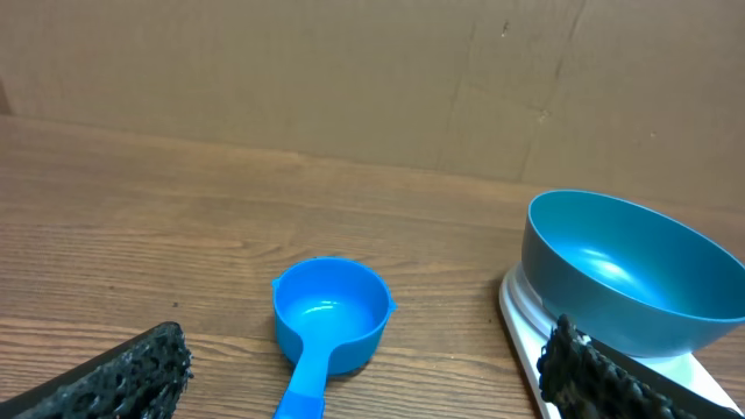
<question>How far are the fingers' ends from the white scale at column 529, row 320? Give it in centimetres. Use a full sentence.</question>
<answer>The white scale at column 529, row 320 lies roughly 26.4 cm from the fingertips.</answer>
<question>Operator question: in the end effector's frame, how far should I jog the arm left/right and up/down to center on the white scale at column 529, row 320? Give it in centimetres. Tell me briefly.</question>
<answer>You'd move 13.1 cm right and 15.1 cm down.</answer>
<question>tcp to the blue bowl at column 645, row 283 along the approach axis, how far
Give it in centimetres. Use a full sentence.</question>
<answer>Ignoring sideways offset, the blue bowl at column 645, row 283 is ahead of the fingertips along the tool axis by 21.6 cm.</answer>
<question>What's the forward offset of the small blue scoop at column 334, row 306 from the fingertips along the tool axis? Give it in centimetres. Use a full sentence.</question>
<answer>Measured along the approach axis, the fingertips are short of the small blue scoop at column 334, row 306 by 17.9 cm.</answer>
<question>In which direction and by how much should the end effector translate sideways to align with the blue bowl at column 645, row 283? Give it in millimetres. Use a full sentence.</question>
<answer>In the left-right direction, the blue bowl at column 645, row 283 is displaced from the claw by 256 mm right.</answer>
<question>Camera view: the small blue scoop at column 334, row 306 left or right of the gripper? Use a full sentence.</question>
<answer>Horizontally, the small blue scoop at column 334, row 306 is offset from the gripper to the left.</answer>
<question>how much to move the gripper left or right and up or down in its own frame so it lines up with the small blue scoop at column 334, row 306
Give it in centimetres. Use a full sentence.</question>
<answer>It's 3.3 cm left and 14.1 cm down in the gripper's frame.</answer>
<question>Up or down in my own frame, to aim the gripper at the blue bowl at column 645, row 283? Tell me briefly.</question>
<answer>Move the gripper down.</answer>
